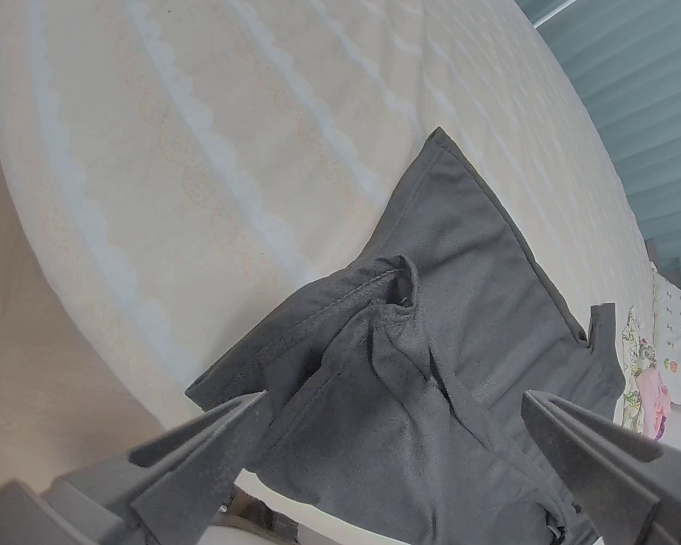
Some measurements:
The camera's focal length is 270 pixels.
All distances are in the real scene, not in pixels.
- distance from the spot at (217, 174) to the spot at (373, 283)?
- Around 4.3 inches.
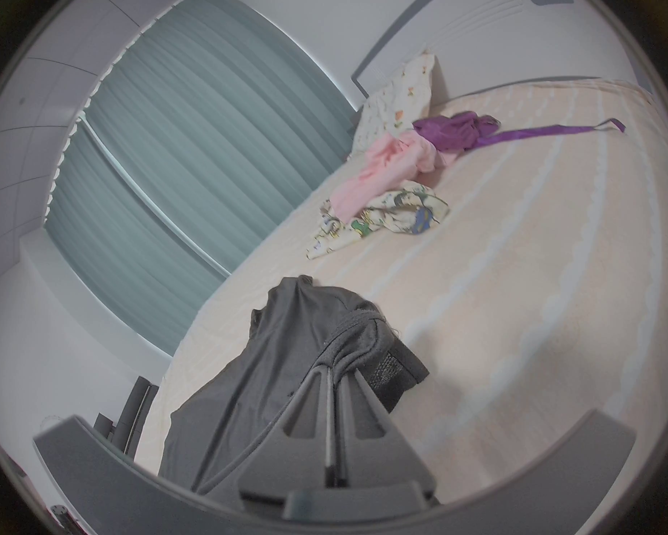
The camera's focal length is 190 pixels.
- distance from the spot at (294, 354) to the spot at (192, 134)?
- Around 69.2 inches.
